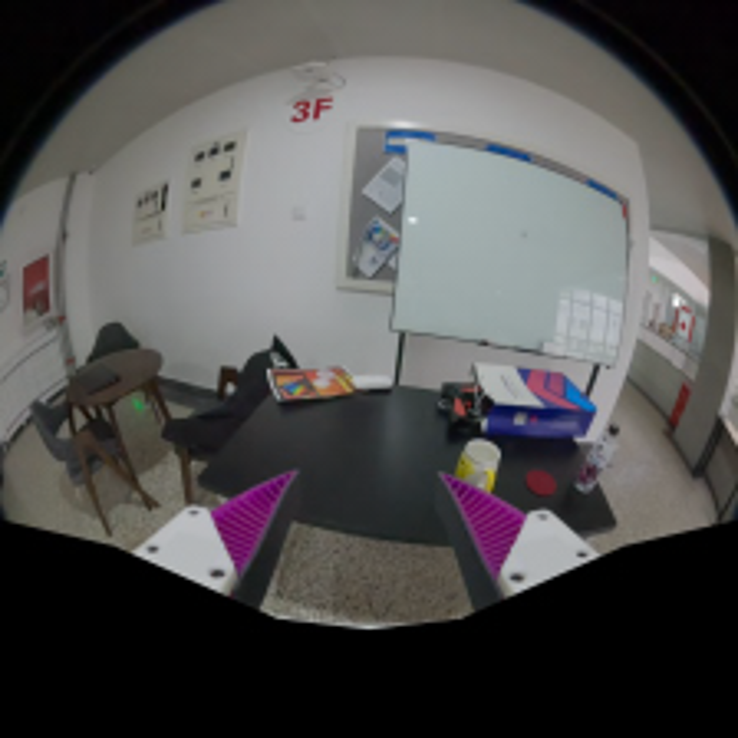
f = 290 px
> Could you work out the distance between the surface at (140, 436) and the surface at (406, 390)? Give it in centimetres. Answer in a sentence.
A string stretched from the surface at (140, 436) to the surface at (406, 390) would measure 207.9 cm.
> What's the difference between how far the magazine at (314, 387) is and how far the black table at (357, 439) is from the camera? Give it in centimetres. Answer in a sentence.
The range offset of the magazine at (314, 387) beyond the black table at (357, 439) is 22.3 cm.
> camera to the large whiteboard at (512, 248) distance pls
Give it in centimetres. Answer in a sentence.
In camera coordinates, the large whiteboard at (512, 248) has a depth of 104.9 cm.
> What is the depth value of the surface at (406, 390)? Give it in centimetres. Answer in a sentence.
As far as I can tell, the surface at (406, 390) is 98.0 cm from the camera.
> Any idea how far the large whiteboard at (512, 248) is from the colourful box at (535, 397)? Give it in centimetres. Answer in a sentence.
The direct distance between the large whiteboard at (512, 248) and the colourful box at (535, 397) works out to 66.0 cm.
